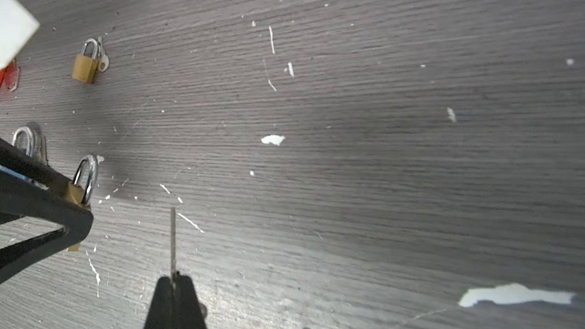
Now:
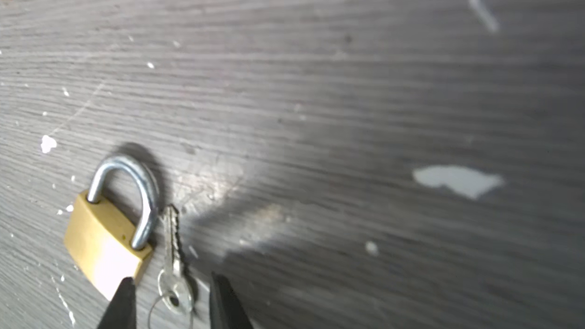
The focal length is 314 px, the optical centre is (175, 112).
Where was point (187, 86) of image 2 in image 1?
[179, 118]
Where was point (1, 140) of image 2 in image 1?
[62, 164]
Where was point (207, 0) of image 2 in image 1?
[188, 83]
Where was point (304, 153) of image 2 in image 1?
[226, 139]
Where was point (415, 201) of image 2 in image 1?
[262, 150]
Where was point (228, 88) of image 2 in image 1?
[196, 117]
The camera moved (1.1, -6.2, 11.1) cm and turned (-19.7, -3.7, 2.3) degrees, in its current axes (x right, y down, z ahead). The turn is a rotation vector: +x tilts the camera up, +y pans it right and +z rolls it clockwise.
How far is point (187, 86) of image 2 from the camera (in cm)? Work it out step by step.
Match in image 1: (179, 118)
Lens distortion: small
Corrected for the turn = (179, 118) rotated by (19.7, 3.7, -2.3) degrees = (198, 6)
Shift in y = 6 - 86 = -80 px
Pixels from centre = 6 - 112 = -106 px
Depth = (focal length * move down - pixels from centre * move ahead) / shift = (314 * (-6.2) - (-106) * 11.1) / (-80) = (-1946.8 - (-1176.6)) / (-80) = -770.2 / (-80) = 9.6 cm
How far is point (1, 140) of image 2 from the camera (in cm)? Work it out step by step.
Match in image 1: (62, 164)
Lens distortion: small
Corrected for the turn = (62, 164) rotated by (19.7, 3.7, -2.3) degrees = (84, 59)
Shift in x = 84 - 1 = 83 px
Pixels from centre = 84 - 175 = -91 px
Depth = (focal length * move right - pixels from centre * move ahead) / shift = (314 * 1.1 - (-91) * 11.1) / 83 = (345.4 - (-1010.1)) / 83 = 1355.5 / 83 = 16.3 cm
